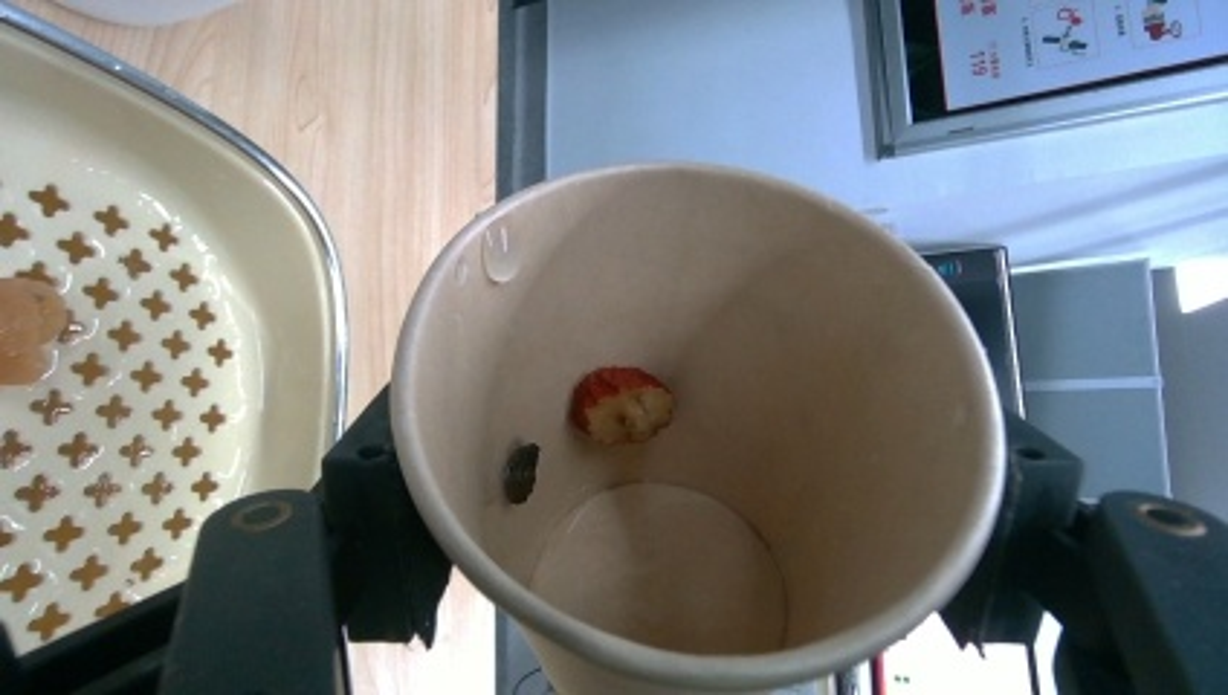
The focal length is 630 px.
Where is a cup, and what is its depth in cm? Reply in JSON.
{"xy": [719, 557], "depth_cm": 13.9}
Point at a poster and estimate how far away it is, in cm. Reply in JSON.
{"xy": [1026, 47], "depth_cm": 123.0}
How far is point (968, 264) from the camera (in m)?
1.58
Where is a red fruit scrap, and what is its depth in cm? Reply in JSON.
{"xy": [621, 412], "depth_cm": 13.3}
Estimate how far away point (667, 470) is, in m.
0.16
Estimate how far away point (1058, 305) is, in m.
1.67
